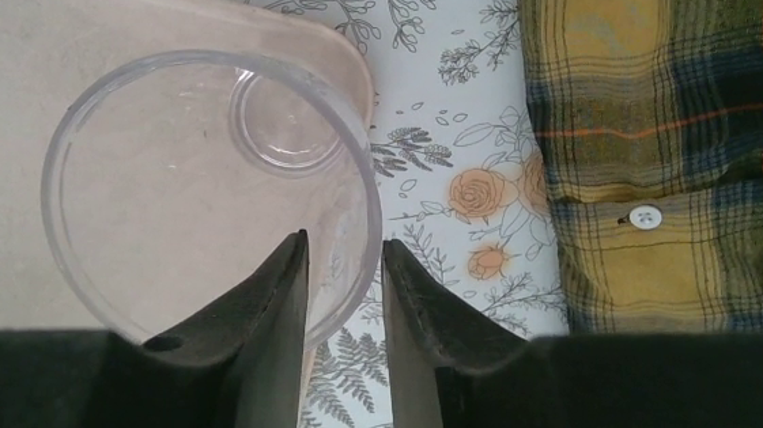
Splitting the image down the middle, would the right piece hold less or more of the pale beige tray at pixel (17,31) than the left piece?
A) less
B) more
A
Moving the pale beige tray at pixel (17,31) away from the photo's centre by pulling: which side is the puller on, left or right?
A) right
B) left
B
